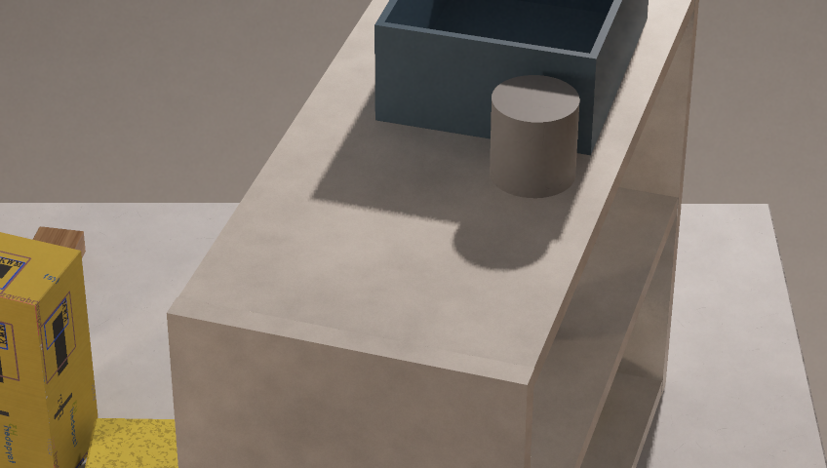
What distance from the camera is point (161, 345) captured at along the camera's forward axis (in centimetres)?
195.2

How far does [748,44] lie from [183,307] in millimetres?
2599

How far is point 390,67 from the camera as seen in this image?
150.2 cm

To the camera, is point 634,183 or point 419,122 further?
point 634,183

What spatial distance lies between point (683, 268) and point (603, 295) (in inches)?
14.93

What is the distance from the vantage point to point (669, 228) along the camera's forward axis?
5.794 ft

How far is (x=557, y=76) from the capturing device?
57.82 inches

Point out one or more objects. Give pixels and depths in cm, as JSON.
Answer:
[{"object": "cylinder", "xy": [533, 136], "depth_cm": 142.8}]

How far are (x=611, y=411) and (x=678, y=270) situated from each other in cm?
22.8

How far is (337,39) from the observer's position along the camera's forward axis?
384.8 centimetres

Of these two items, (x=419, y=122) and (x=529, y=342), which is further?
(x=419, y=122)

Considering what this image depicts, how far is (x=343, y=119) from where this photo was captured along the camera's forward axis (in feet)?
5.02

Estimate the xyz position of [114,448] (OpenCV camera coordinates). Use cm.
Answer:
(-23.4, 16.8, 178.9)

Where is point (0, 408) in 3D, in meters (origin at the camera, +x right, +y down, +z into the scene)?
(-0.318, 0.134, 1.761)

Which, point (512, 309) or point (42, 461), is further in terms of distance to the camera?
point (42, 461)

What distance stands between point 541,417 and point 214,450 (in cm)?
26.2

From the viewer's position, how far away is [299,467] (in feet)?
4.58

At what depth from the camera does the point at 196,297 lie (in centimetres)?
137.0
